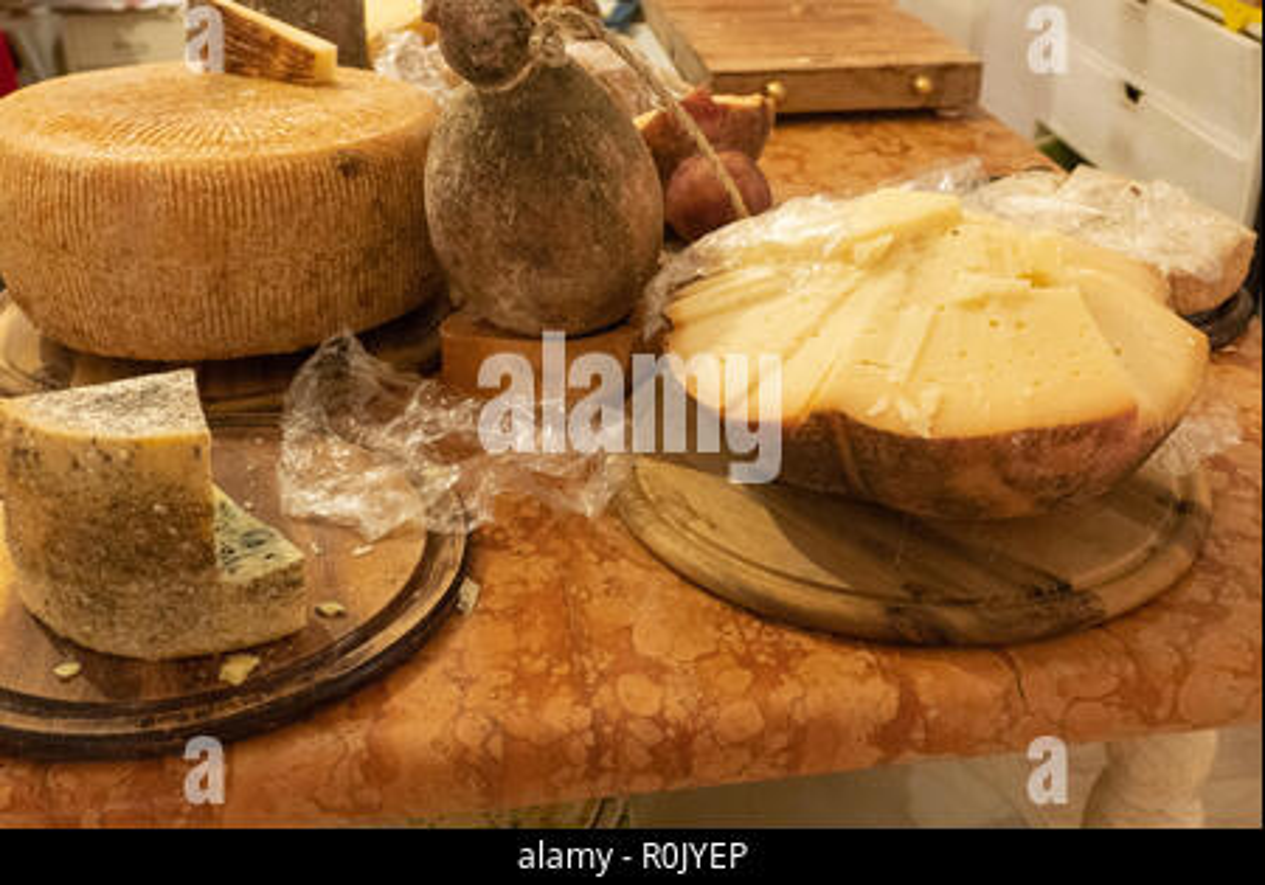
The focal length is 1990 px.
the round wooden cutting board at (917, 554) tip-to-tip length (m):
0.296
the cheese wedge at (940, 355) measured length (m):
0.271
